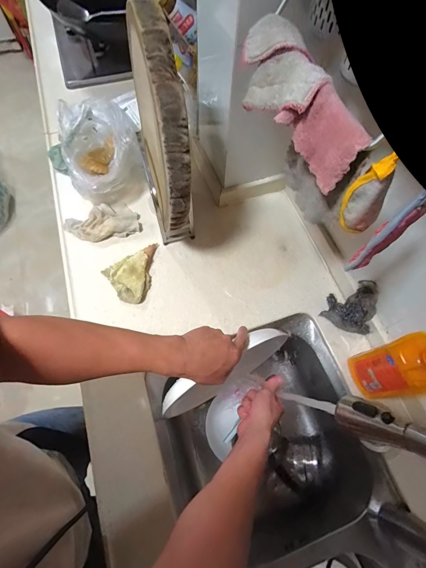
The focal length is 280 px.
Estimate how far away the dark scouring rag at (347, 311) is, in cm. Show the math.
Opposite edges: (319, 313), (376, 312)
True size ~ 11.9 cm
Size in the image = sqrt((376 - 319)**2 + (313 - 312)**2) = 57 px
Depth = focal length * true size / size in the image = 280 * 11.9 / 57 = 58.5 cm
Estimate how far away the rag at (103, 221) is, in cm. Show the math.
Opposite edges: (65, 229), (139, 215)
True size ~ 18.9 cm
Size in the image = sqrt((139 - 65)**2 + (229 - 215)**2) = 75 px
Depth = focal length * true size / size in the image = 280 * 18.9 / 75 = 70.6 cm
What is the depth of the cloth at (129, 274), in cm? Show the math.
Opposite edges: (104, 276), (158, 245)
True size ~ 14.3 cm
Size in the image = sqrt((158 - 104)**2 + (276 - 245)**2) = 62 px
Depth = focal length * true size / size in the image = 280 * 14.3 / 62 = 64.6 cm
